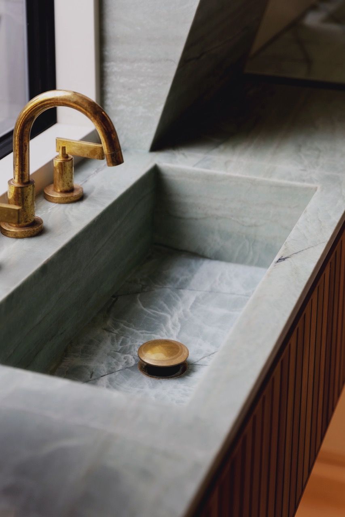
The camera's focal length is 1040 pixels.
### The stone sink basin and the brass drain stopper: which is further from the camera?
the stone sink basin

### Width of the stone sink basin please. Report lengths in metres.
approximately 0.24 meters

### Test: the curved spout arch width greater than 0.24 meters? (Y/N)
N

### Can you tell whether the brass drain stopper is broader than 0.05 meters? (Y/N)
Y

